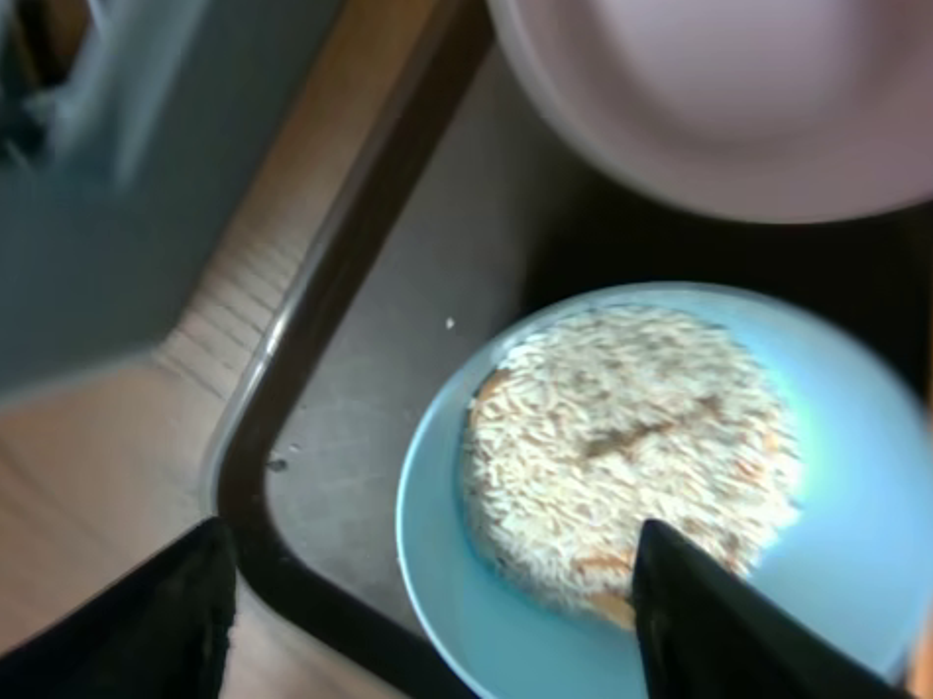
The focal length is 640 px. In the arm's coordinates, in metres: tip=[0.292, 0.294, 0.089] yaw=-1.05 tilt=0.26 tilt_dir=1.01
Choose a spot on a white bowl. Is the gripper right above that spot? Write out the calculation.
White bowl: at (747, 91)
Spot straight below the gripper: (466, 407)
Error right in the picture ≈ 0.070 m
Error up in the picture ≈ 0.084 m
Picture right, in the arm's axes = (cos(yaw), sin(yaw)) = (cos(-1.05), sin(-1.05)) = (0.498, -0.867)
Picture up, in the arm's axes = (-sin(yaw), cos(yaw)) = (0.867, 0.498)
Move = error right · picture right + error up · picture up = 0.070 · (0.498, -0.867) + 0.084 · (0.867, 0.498) = (0.108, -0.019) m
New position = tip + move = (0.292, 0.294) + (0.108, -0.019) = (0.400, 0.275) m
Distance to move = √(0.108² + (-0.019)²) = 0.110 m
Lined up (within 0.02 m)? 0.110 ≥ 0.02, so no
